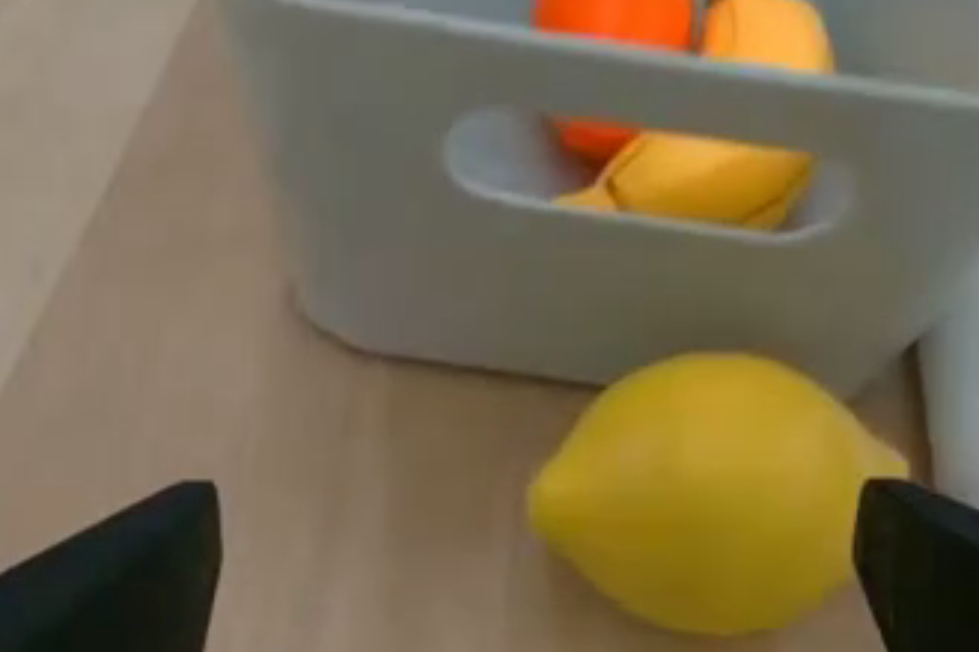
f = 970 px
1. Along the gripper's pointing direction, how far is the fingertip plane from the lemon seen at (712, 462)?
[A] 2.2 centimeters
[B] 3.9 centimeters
A
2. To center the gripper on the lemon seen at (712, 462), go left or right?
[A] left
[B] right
B
